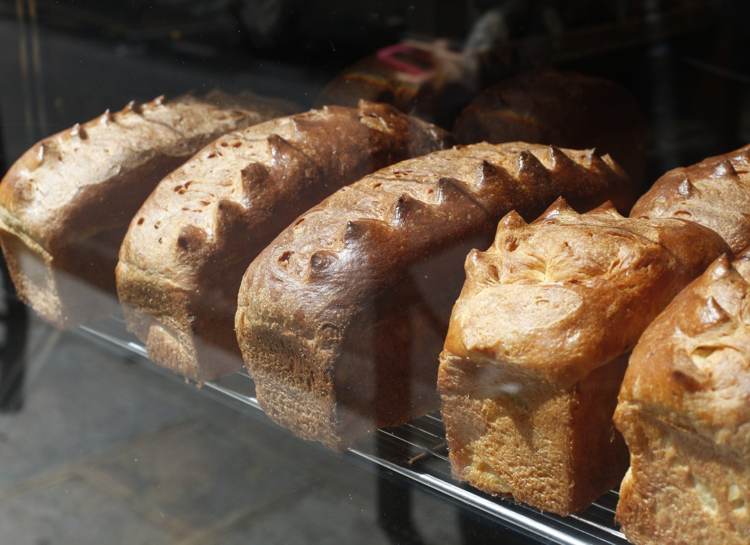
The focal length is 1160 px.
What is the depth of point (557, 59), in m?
0.955
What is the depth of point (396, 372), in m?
0.771
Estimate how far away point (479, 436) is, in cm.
71.6
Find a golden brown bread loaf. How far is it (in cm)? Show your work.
Pixel: (389, 280)
Edges: (259, 397), (542, 145)
Size in the image = sqrt((542 - 259)**2 + (397 - 145)**2) = 379 px
Real size ~ 25.0 cm
Depth = focal length * real size / size in the image = 1160 * 25.0 / 379 = 76.5 cm
